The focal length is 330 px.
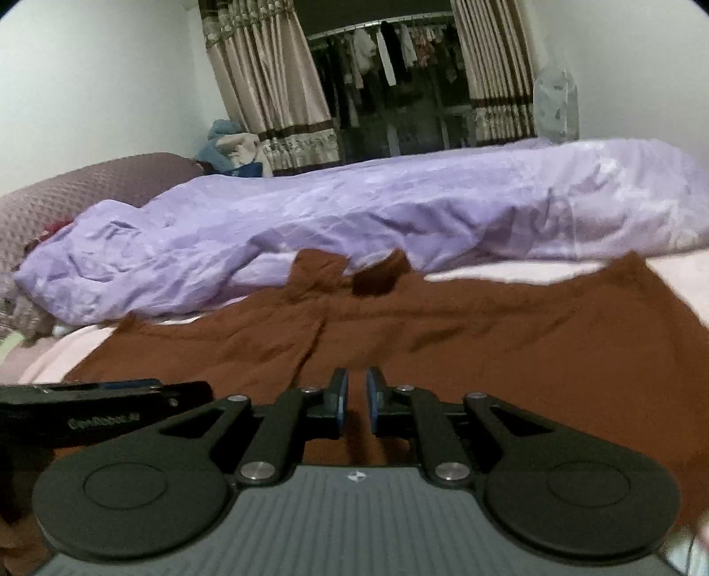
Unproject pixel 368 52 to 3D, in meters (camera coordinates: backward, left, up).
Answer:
(-2.313, -0.088, 2.127)

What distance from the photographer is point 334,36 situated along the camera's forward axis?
2335 millimetres

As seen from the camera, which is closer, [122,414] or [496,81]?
[122,414]

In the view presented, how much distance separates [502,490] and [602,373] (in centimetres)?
18.9

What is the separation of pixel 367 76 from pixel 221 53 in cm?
131.7

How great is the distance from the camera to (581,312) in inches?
7.89

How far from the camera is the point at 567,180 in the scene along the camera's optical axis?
47.0 cm

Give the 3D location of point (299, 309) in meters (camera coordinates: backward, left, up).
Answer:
(-0.251, 0.045, -0.011)

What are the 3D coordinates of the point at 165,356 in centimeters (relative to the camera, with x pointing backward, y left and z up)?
(-27.4, 18.4, -5.9)

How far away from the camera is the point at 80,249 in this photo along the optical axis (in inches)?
26.42

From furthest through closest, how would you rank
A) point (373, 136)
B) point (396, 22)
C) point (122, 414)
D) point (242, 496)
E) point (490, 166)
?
point (373, 136)
point (396, 22)
point (490, 166)
point (122, 414)
point (242, 496)

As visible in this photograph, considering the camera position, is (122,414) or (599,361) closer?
(122,414)

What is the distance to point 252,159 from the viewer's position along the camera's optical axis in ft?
7.167

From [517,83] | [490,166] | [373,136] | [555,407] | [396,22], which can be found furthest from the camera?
[373,136]

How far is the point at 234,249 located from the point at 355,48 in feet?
9.122

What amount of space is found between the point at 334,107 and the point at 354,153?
580 millimetres

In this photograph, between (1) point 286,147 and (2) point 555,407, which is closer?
(2) point 555,407

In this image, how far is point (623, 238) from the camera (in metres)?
0.331

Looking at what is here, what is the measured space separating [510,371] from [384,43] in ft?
10.007

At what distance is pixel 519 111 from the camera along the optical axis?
190.1 cm

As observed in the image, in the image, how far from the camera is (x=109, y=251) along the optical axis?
700 mm

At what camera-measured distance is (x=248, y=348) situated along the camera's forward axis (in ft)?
0.773

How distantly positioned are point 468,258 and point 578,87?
219.2 cm
